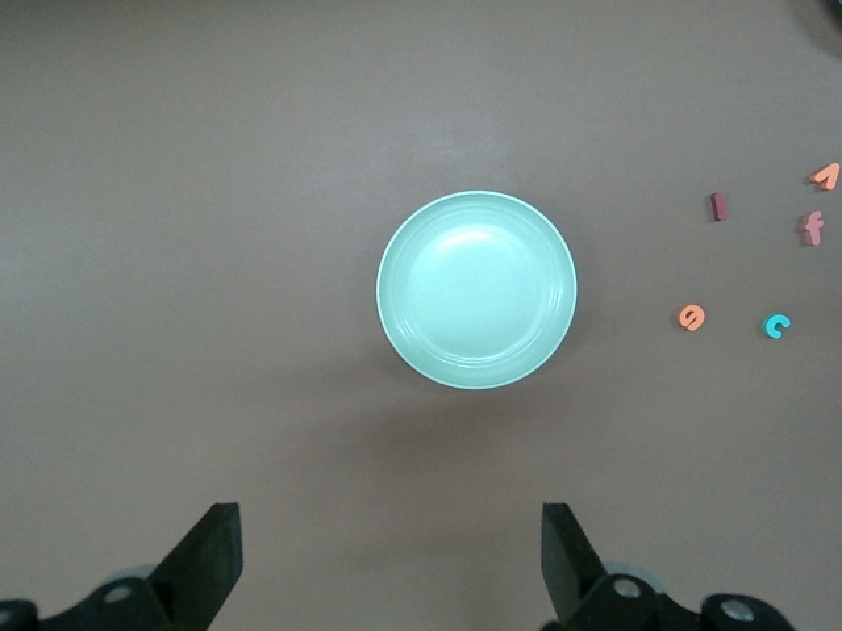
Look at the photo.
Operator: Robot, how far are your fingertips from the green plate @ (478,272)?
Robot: 37.8 cm.
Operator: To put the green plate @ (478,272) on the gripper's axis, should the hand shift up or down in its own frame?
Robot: Up.
